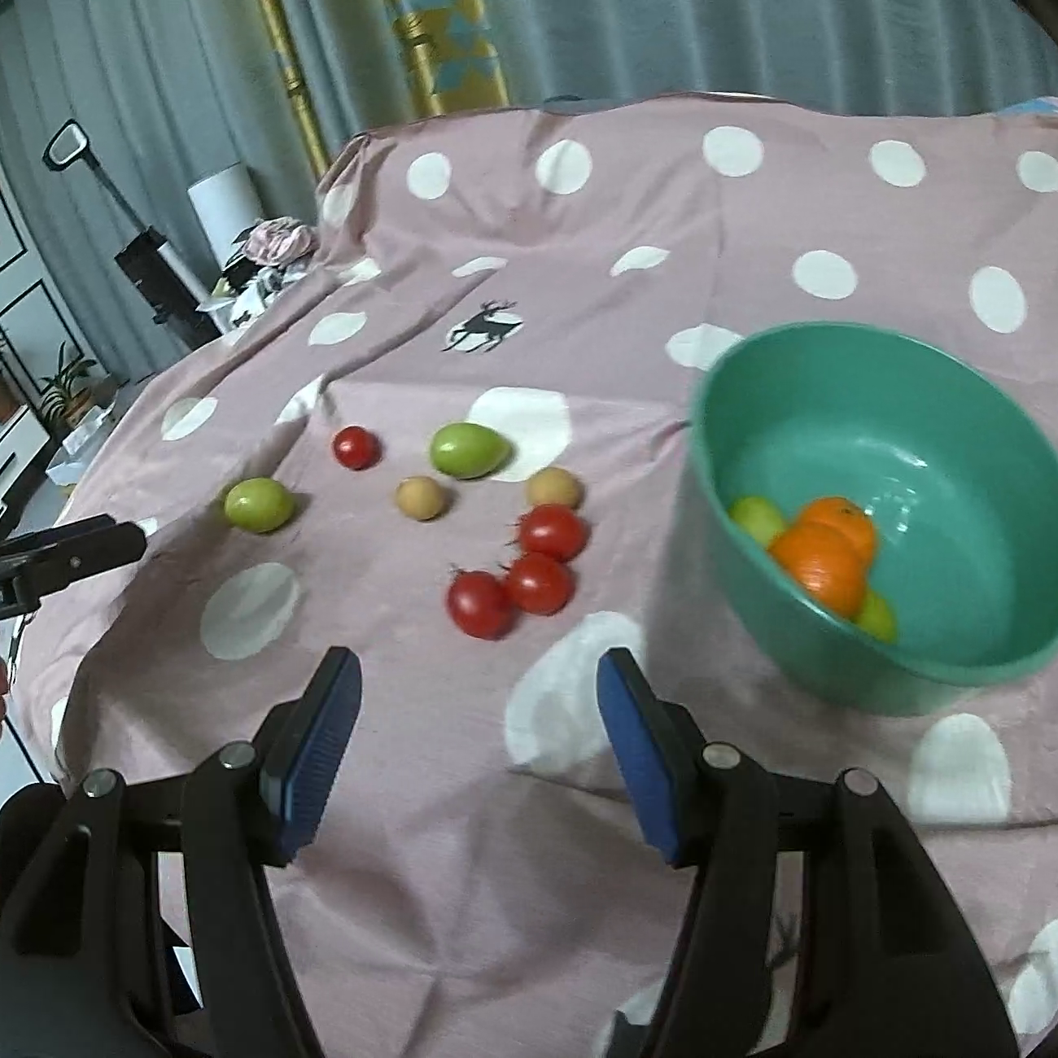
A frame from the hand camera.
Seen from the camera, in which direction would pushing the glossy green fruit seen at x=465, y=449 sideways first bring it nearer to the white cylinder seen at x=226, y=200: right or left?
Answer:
Left.
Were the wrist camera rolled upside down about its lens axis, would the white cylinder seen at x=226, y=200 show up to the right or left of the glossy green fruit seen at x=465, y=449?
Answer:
Right.
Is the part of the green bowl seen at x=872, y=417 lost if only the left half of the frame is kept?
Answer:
Yes.
